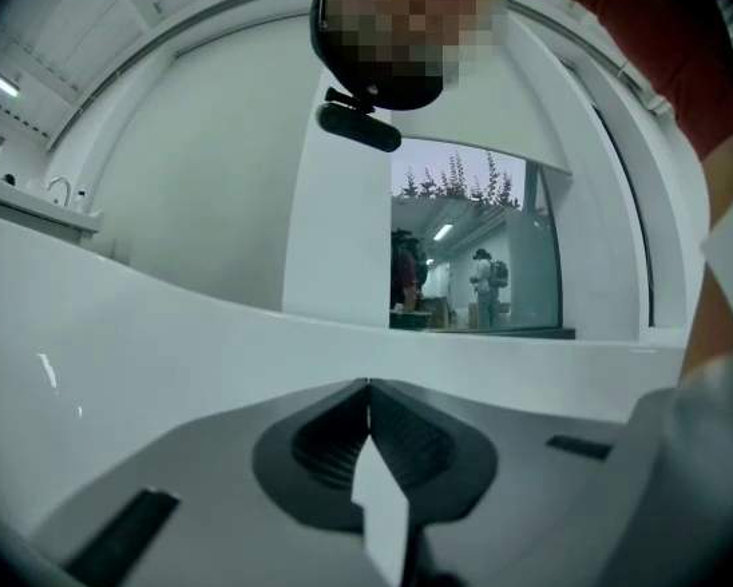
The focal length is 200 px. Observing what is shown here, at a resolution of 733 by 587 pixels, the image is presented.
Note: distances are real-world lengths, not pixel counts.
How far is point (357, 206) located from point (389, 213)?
0.214ft

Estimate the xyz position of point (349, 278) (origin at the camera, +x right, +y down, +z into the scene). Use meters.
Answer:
(-0.031, -0.027, 0.373)

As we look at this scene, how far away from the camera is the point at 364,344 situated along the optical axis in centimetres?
33.9

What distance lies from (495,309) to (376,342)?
2.228 feet

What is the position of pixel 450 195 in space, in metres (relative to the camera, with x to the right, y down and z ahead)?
(0.350, -0.407, 0.752)

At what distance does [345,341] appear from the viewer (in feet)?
1.115

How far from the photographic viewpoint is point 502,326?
764 millimetres

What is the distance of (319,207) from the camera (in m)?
0.380

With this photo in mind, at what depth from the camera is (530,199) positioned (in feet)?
2.564

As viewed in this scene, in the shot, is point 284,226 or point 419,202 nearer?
point 284,226

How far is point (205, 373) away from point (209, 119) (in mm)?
1025

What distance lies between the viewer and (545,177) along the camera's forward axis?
2.340 feet

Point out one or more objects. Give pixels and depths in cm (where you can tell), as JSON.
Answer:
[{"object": "figures", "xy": [487, 285], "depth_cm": 76.9}, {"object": "window", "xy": [533, 227]}]

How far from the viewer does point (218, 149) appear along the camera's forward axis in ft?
1.814

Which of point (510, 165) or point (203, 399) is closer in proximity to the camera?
point (203, 399)

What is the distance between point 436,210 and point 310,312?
0.684 m

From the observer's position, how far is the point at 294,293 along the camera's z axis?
373 millimetres

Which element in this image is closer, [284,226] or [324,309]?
[324,309]
